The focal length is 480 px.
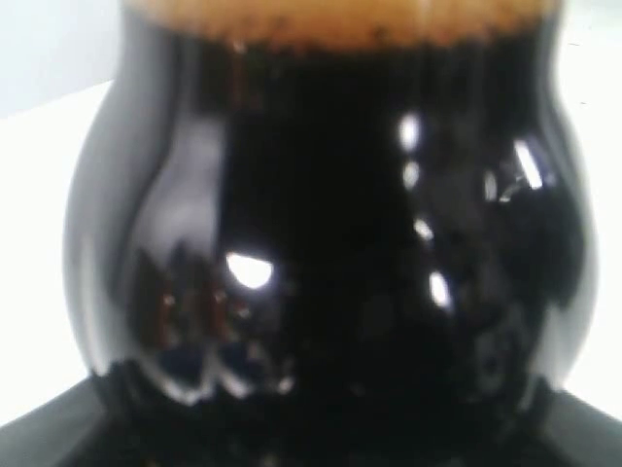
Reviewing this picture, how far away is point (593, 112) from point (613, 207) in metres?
0.15

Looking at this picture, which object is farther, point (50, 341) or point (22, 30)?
point (22, 30)

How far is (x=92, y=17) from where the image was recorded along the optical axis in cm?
44.9

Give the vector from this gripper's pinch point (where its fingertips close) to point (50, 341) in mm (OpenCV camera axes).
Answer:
(-135, 35, 129)

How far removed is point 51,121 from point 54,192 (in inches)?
4.81

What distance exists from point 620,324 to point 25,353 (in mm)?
302

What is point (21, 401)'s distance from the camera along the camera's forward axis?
22.1 centimetres

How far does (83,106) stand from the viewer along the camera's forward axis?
467mm

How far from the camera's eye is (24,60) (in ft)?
1.44

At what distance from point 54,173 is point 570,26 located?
0.60 meters

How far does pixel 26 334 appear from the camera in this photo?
252 millimetres

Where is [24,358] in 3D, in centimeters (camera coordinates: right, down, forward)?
(-14.1, 7.3, 24.0)

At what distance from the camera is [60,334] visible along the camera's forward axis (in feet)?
0.83

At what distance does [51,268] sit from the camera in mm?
293

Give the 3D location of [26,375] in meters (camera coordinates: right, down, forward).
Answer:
(-0.136, 0.078, 0.232)

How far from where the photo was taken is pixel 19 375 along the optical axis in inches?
9.14

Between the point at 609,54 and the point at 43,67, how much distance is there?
0.59 m

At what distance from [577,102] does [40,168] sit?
18.76 inches

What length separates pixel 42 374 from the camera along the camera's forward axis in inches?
9.16

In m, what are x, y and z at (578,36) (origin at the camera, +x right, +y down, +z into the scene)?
(0.326, -0.212, 0.585)

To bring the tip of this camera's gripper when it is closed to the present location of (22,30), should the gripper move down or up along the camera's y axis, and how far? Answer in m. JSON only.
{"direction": "up", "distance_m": 0.192}
